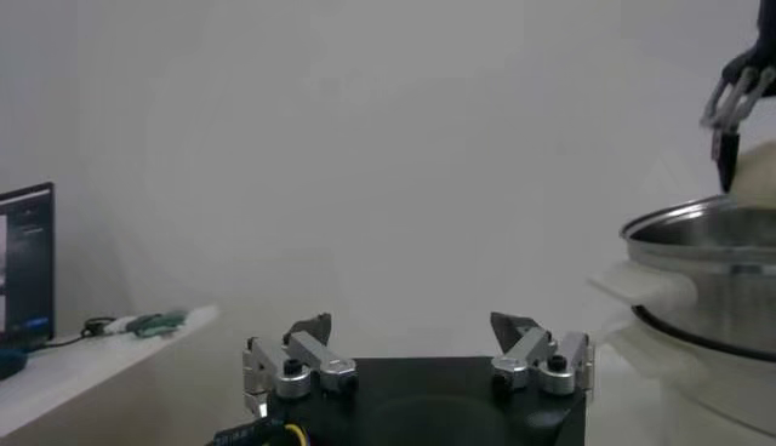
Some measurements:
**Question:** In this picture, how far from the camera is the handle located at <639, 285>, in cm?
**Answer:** I'd estimate 30.7 centimeters.

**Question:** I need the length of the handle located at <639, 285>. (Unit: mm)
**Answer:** It's 75 millimeters long.

